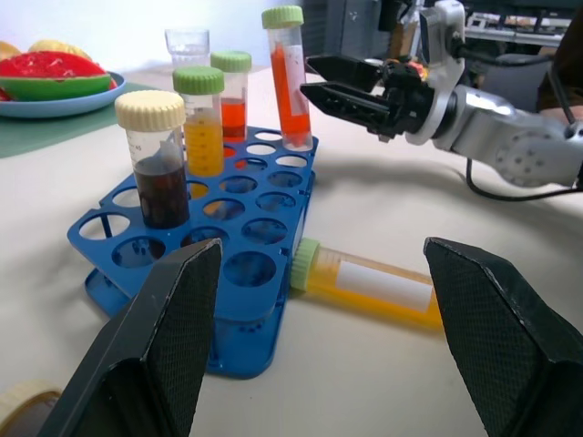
- Between point (x=438, y=208) and point (x=445, y=96), how far is it? [inches] A rough figure will do. Reply in plain English.
- The actual distance between point (x=445, y=96) and point (x=438, y=208) is close to 4 in.
- Point (x=445, y=96) is how far from the camera? [inches] A rough figure will do. Reply in plain English.
- The camera depth at point (x=445, y=96) is 12 in.
- Please tell me the depth of point (x=373, y=70) as seen from the camera. [inches] A rough figure will do. Reply in plain English.
- The camera sees point (x=373, y=70) at a depth of 14 in.
- i need the depth for point (x=200, y=73)
[inches] A rough figure will do. Reply in plain English.
- The image puts point (x=200, y=73) at a depth of 10 in.
- I'd like the distance from the camera to point (x=32, y=269). [inches] A rough figure will do. Reply in plain English.
- The camera is separated from point (x=32, y=269) by 10 in.
